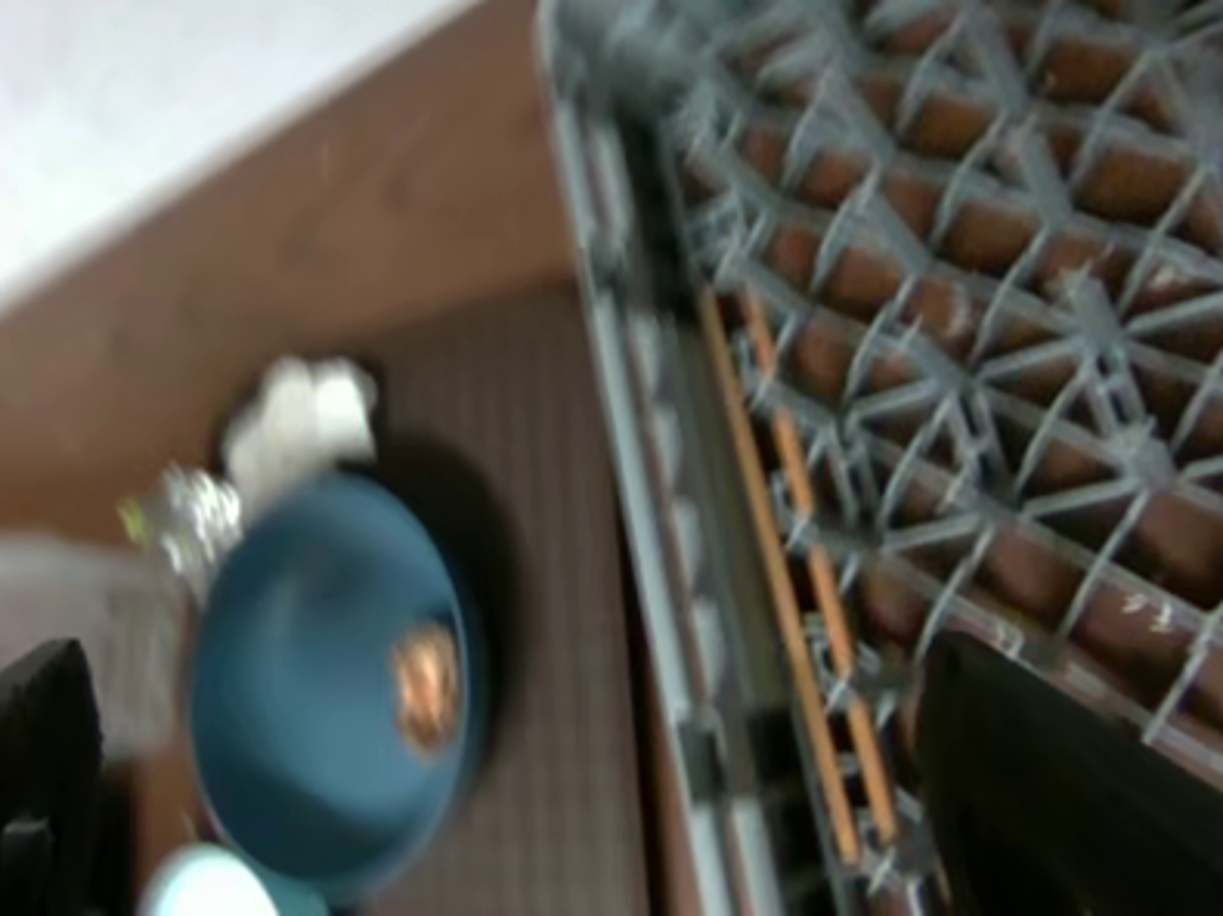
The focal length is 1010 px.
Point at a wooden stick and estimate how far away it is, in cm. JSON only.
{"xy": [831, 601], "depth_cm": 39.5}
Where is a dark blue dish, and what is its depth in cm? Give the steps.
Pixel: (329, 803)
Edge pixels: (232, 844), (433, 543)
Span in the image = sqrt((433 - 232)**2 + (844 - 543)**2) = 362 px
Physical span ~ 18.7 cm
Distance = focal length * physical span / span in the image = 1010 * 18.7 / 362 = 52.2 cm
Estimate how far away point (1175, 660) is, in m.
0.340
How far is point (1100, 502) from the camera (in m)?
0.361
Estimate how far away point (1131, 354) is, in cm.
36.0
